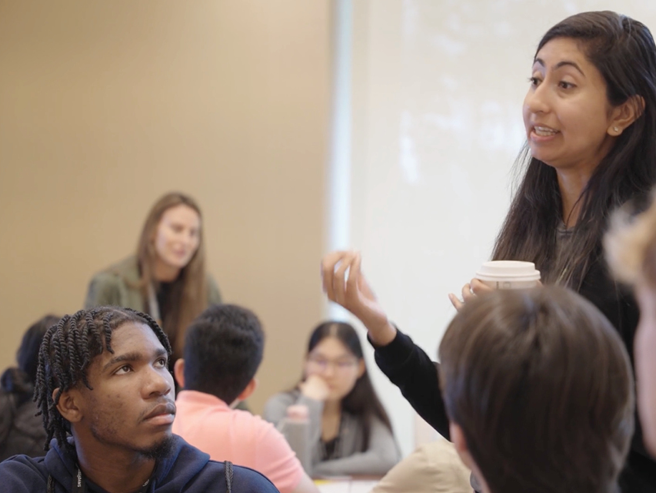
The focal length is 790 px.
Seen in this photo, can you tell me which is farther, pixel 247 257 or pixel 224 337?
pixel 247 257

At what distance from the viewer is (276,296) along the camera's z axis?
4800 millimetres

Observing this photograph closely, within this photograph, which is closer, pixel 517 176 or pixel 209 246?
pixel 517 176

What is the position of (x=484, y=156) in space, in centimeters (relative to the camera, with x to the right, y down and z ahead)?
(89, -51, 450)

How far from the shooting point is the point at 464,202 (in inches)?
178

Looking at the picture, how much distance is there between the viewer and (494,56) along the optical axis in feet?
14.7

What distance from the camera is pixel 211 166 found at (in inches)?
191

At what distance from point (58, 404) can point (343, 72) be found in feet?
11.4

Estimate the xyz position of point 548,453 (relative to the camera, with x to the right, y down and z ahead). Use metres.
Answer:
(0.26, 0.24, 0.93)

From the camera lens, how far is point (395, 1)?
15.1 feet

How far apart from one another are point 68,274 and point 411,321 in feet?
6.95

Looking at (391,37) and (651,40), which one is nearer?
(651,40)

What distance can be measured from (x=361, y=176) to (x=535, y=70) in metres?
3.05

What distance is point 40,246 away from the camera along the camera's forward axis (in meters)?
4.88

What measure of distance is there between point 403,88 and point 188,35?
4.50 ft

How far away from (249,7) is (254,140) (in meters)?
0.81

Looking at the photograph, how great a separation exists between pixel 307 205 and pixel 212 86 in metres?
0.93

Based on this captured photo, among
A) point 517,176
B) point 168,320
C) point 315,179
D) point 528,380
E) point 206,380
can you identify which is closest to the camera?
point 528,380

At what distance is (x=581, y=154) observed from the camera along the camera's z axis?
5.11 feet

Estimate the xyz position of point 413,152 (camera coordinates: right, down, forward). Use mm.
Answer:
(490, -536, 4543)

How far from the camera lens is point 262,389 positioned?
4753mm

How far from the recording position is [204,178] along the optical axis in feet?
15.9

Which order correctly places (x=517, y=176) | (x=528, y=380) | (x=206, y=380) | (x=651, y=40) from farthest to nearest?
(x=206, y=380) → (x=517, y=176) → (x=651, y=40) → (x=528, y=380)
